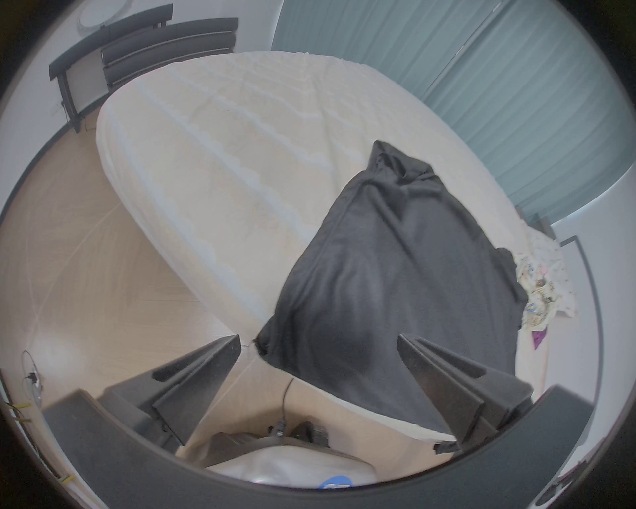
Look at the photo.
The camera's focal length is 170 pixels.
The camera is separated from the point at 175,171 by 131 millimetres.
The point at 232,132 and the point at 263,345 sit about 233 millimetres from each other.
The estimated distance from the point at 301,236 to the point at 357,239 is 55 millimetres.
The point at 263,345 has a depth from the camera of 124 millimetres.
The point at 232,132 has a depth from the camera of 169 millimetres.
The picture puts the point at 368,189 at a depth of 189 millimetres.
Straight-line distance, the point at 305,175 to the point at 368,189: 75 millimetres.
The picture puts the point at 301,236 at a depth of 152 millimetres.
